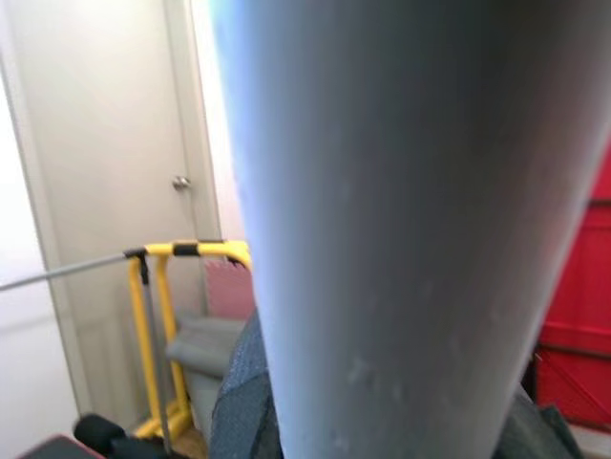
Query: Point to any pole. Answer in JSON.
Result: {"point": [382, 240]}
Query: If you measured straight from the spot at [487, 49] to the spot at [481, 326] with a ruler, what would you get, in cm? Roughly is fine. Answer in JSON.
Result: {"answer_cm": 5}
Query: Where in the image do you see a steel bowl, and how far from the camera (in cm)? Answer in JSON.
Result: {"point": null, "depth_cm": null}
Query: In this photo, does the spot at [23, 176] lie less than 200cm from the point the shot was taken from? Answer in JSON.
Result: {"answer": true}
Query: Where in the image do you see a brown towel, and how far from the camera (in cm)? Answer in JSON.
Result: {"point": null, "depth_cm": null}
